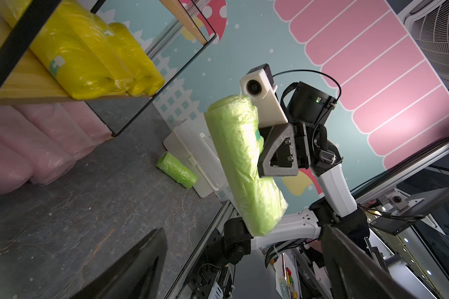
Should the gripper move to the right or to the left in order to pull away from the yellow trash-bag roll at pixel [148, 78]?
right
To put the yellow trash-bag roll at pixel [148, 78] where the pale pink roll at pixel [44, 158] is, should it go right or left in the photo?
left
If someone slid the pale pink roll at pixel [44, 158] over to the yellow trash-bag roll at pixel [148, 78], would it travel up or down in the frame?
up
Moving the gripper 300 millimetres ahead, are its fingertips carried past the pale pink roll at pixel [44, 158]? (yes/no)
Yes.
